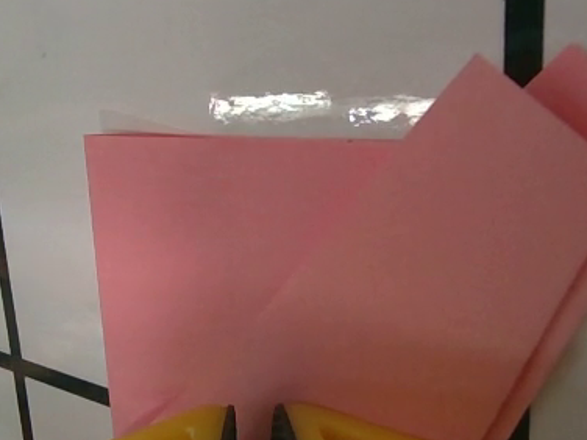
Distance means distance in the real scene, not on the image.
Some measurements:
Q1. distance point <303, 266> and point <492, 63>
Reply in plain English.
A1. The 3D distance between point <303, 266> and point <492, 63> comes to 34 mm.

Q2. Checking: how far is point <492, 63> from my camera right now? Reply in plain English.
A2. The estimated depth of point <492, 63> from the camera is 68 mm.

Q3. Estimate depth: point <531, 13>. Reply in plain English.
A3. In this image, the depth of point <531, 13> is roughly 65 mm.

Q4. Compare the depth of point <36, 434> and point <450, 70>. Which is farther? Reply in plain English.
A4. From the camera's viewpoint, the farther of point <36, 434> and point <450, 70> is point <36, 434>.

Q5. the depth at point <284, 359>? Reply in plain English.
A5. From the look of it, point <284, 359> is 88 mm from the camera.

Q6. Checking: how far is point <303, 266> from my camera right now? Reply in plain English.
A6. Looking through the camera, point <303, 266> is about 83 mm away.

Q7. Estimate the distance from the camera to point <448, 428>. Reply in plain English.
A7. Point <448, 428> lies at roughly 77 mm from the camera.

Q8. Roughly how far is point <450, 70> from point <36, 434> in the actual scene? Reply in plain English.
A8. Between point <450, 70> and point <36, 434>, the distance is 114 mm.

